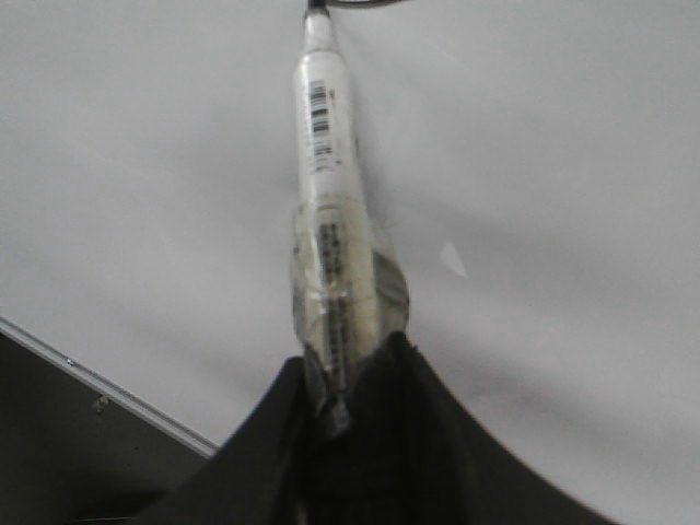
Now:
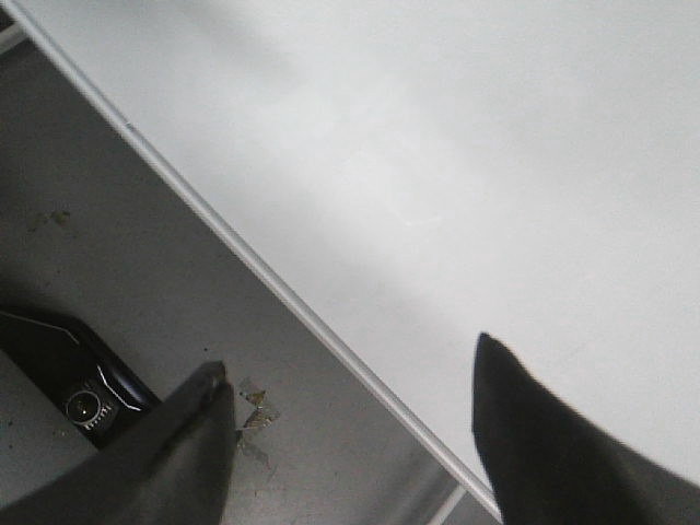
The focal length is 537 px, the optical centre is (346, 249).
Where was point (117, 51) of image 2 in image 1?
[22, 288]
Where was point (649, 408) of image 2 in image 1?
out of view
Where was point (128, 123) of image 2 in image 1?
[73, 357]
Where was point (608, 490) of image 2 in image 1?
on the gripper
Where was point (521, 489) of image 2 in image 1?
on the gripper
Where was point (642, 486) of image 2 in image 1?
on the gripper
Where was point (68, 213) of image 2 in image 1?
hidden
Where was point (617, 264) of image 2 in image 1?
out of view
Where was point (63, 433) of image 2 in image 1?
out of view
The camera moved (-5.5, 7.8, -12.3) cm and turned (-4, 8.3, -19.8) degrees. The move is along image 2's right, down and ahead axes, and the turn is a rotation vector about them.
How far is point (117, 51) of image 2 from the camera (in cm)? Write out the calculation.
In image 1: (22, 288)
Lens distortion: small
Corrected for the turn = (22, 288) rotated by (4, -8.3, 19.8) degrees = (-82, 114)
Parallax in x = -82 - 117 = -199 px
Pixels from centre = -82 - 346 = -428 px
Depth = (focal length × move right - pixels from centre × move ahead) / parallax = (537 × (-5.5) - (-428) × (-12.3)) / (-199) = (-2953.5 - 5264.4) / (-199) = -8217.9 / (-199) = 41.3 cm
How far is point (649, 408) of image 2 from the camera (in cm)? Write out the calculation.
In image 1: out of view, so can't triangulate
Depth ≈ 32.2 cm
